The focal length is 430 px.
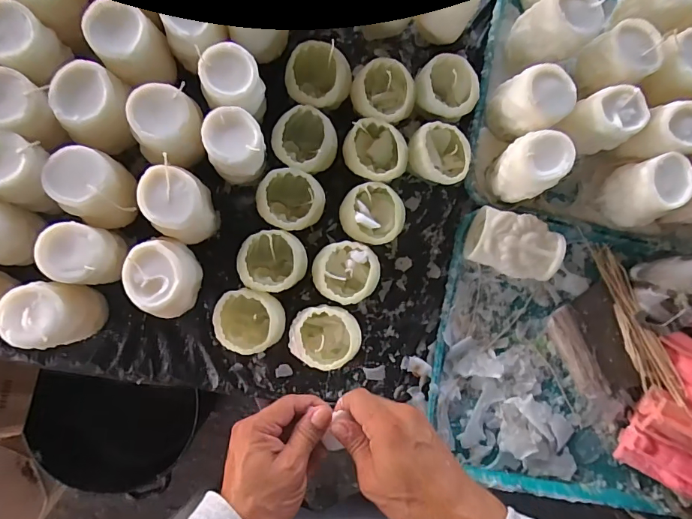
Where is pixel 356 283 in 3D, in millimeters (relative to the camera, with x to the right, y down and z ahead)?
(12, 30, 526)

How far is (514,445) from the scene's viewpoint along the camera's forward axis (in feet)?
1.79

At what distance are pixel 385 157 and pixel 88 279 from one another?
0.35 meters

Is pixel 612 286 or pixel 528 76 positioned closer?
pixel 528 76

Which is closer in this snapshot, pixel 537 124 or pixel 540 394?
pixel 537 124

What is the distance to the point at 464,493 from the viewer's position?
0.34 metres

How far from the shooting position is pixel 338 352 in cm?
50.9

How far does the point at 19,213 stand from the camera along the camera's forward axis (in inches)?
17.59

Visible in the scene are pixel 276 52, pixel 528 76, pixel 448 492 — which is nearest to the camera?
pixel 448 492

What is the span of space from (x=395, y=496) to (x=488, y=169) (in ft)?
1.35

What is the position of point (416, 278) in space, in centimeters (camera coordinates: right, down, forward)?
(9.3, 2.5, 56.4)

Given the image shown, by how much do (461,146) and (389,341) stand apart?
0.26 metres

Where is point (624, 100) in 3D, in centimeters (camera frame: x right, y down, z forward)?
(31.7, -18.1, 49.1)

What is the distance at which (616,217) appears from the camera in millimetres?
547

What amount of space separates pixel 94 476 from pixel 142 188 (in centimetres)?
67.4

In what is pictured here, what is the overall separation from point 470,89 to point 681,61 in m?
0.24

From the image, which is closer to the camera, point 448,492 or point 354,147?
point 448,492

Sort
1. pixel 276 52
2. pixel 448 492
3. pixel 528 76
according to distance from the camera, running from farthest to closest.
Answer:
pixel 276 52, pixel 528 76, pixel 448 492

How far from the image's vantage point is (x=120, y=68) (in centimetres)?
45.1

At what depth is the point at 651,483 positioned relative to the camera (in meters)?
0.57

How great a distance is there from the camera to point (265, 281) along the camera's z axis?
47.9 centimetres

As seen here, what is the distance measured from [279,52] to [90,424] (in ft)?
2.46

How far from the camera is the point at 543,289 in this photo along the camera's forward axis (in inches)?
22.53
